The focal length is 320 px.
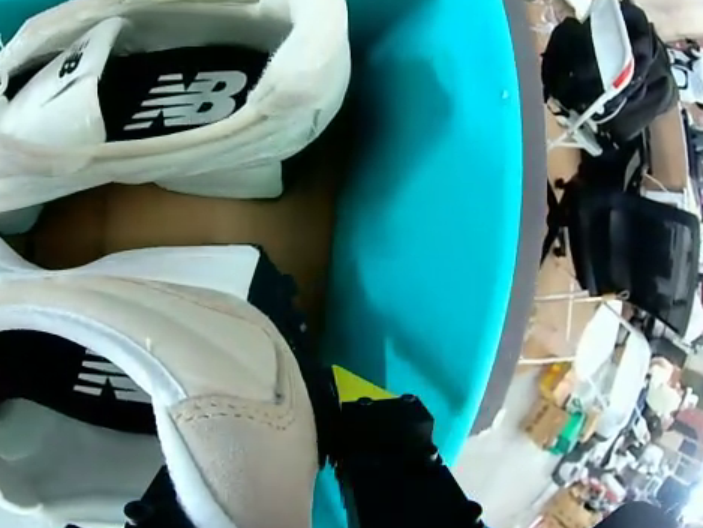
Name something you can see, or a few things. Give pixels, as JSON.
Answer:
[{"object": "beige-and-white suede sneaker", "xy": [99, 375]}]

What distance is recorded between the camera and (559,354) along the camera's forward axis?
67.09 inches

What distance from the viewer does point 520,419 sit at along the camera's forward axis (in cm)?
165.8

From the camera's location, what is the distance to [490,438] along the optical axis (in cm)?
156.5

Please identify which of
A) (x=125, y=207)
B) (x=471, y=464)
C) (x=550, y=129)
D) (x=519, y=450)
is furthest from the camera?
(x=519, y=450)

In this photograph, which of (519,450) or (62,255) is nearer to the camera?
(62,255)

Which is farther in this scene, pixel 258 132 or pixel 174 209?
pixel 174 209

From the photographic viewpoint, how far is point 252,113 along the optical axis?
0.268 feet

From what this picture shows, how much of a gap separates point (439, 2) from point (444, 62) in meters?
0.03

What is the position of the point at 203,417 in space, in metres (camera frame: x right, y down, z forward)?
(-0.028, 0.031, 0.053)

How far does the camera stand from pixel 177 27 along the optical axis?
0.300 feet

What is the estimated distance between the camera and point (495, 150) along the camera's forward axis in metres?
0.08

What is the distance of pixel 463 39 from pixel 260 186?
0.12 meters

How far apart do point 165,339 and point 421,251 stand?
0.09 meters

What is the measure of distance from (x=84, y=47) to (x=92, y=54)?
1.0 cm

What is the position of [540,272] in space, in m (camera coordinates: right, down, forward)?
(0.988, 0.055, 1.441)

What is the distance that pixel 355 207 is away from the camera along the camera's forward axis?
17.3 cm

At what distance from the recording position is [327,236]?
0.20m
